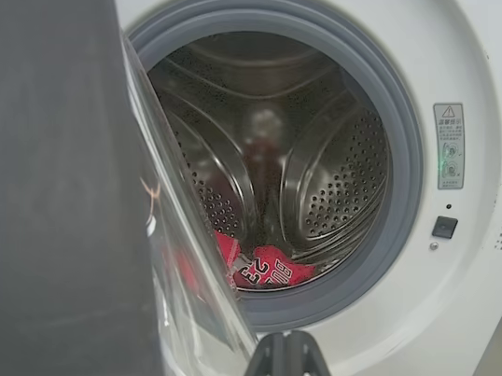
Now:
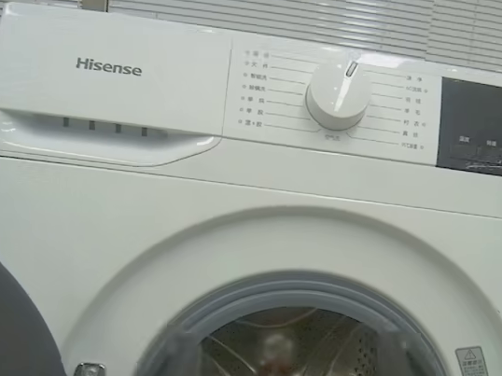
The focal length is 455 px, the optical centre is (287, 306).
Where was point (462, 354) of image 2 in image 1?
[440, 110]
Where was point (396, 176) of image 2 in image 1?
out of view
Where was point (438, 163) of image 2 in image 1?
out of view
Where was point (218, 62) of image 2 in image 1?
out of view
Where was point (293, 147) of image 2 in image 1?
out of view
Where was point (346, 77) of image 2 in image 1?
out of view
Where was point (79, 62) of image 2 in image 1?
out of view
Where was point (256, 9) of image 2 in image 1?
out of view
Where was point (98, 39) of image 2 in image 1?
out of view
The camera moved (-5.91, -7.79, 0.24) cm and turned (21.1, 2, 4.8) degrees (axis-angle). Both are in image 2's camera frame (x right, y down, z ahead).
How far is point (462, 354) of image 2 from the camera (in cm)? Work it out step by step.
Match in image 1: (440, 110)
Lens distortion: small
With the camera's turn undone = (440, 110) rotated by (-21.1, -2, -4.8) degrees = (402, 279)
Shift in y = 279 - 354 = -75 px
Pixels from centre = 279 - 306 = -27 px
Depth = (focal length * move down - pixels from centre * move ahead) / shift = (455 * (-7.79) - (-27) * 0.24) / (-75) = (-3544.45 - (-6.48)) / (-75) = -3537.97 / (-75) = 47.2 cm
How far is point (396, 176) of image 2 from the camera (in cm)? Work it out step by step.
Match in image 1: out of view, so can't triangulate
Estimated depth: about 41.1 cm
